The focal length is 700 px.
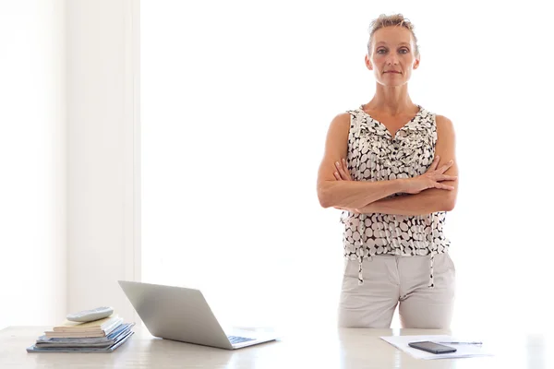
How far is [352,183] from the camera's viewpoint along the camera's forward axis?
2.39 meters

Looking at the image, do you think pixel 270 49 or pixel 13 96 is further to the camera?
pixel 270 49

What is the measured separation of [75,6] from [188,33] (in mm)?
647

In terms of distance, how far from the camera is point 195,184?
4070mm

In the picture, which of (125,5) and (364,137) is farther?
(125,5)

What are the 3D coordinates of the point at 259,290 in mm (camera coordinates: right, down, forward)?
(-101, 626, 4125)

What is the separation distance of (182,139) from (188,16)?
721 mm

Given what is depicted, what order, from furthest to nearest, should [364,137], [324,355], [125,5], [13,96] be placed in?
[125,5]
[13,96]
[364,137]
[324,355]

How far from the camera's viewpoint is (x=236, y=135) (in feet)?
13.4

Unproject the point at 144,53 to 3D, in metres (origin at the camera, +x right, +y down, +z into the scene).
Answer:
(-0.73, -0.73, 3.85)

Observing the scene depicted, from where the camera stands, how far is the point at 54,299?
3.60 m

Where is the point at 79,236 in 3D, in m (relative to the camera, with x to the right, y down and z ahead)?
(-1.08, 0.29, 3.80)

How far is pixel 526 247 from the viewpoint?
4.00 m

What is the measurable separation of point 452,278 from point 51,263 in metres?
2.11

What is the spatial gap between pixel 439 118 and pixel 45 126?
1.96 meters

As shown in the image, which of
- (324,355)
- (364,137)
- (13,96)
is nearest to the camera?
(324,355)

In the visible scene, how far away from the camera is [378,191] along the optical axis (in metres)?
2.34

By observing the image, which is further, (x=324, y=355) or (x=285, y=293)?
(x=285, y=293)

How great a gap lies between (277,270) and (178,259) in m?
0.58

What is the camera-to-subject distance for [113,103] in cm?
380

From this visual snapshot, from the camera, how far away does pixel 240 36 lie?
4078mm

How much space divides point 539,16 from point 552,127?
2.12ft

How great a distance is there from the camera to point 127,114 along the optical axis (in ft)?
12.4
